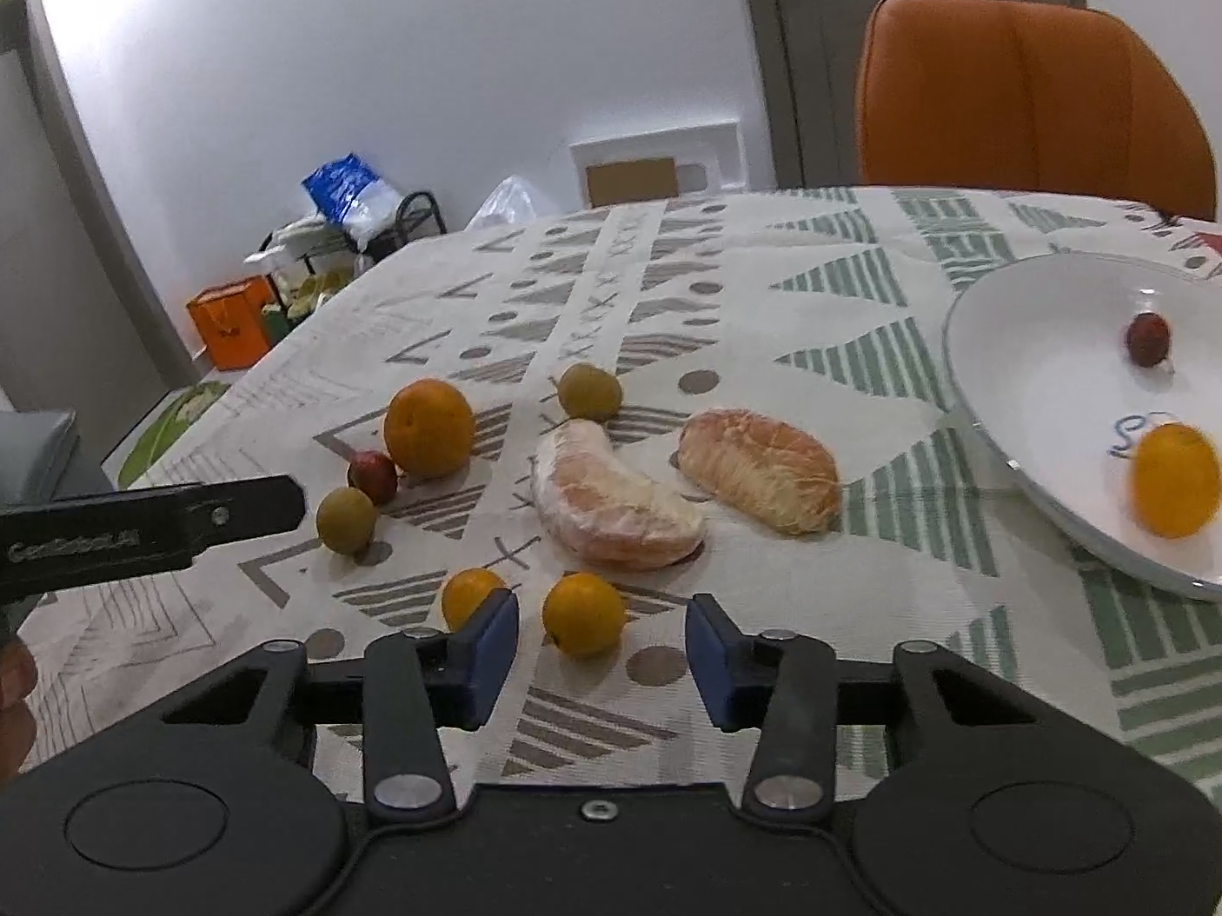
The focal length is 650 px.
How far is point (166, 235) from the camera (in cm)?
218.9
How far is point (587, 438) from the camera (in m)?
0.262
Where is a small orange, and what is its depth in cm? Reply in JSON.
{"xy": [584, 615], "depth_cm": 18.7}
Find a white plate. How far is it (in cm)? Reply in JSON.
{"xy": [1034, 363], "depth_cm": 23.2}
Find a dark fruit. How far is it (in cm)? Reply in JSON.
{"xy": [1149, 339], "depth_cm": 21.2}
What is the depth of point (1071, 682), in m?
0.141
